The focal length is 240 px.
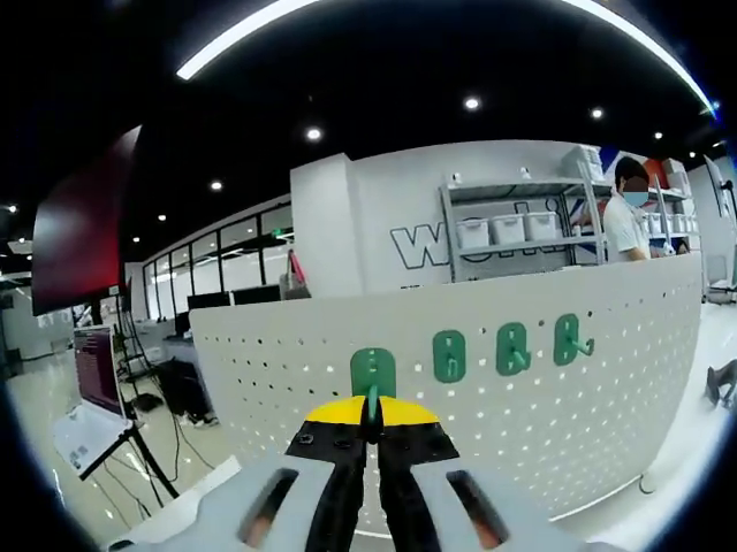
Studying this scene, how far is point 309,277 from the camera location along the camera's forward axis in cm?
258.2

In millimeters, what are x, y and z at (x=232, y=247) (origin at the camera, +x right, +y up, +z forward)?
(-2462, 640, 3738)

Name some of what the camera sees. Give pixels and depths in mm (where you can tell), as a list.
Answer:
- person (628,219)
- green hook (372,399): 112 mm
- board stand metal shelves (518,230): 1777 mm
- white pegboard (599,403)

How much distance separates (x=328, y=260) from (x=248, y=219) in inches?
84.09

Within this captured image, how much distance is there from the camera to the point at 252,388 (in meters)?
0.24

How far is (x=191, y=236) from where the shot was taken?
407.5 centimetres

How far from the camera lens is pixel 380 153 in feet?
8.56

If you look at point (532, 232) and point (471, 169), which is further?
point (471, 169)

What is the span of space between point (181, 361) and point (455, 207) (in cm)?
323.0

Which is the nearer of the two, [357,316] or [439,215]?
[357,316]

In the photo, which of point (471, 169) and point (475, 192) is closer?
point (475, 192)

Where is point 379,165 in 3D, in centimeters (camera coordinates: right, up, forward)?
(8.3, 140.1, 261.5)

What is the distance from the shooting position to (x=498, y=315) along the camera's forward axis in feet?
0.54

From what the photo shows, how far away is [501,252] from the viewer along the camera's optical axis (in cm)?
230.6

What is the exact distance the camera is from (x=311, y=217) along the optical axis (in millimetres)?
2558

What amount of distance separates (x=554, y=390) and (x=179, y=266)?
240.39 inches

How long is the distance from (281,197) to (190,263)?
272.1 cm

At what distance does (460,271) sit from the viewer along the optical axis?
1947mm
